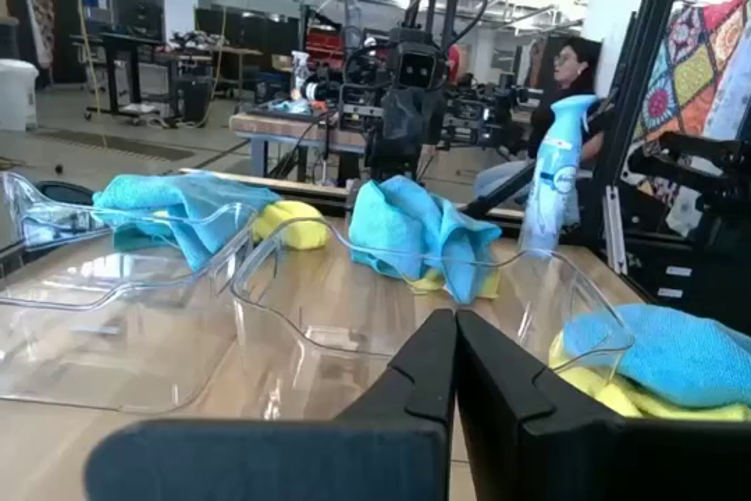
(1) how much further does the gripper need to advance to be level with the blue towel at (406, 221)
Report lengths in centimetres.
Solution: about 42.2 centimetres
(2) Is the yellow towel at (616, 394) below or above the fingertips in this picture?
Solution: below
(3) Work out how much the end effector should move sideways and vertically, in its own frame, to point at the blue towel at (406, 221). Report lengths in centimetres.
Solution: left: 2.5 centimetres, down: 9.1 centimetres
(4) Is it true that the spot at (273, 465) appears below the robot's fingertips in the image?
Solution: yes
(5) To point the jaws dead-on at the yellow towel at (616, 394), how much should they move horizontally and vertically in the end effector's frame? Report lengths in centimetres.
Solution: right: 13.2 centimetres, down: 14.8 centimetres
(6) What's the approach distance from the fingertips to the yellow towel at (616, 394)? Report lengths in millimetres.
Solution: about 172 millimetres
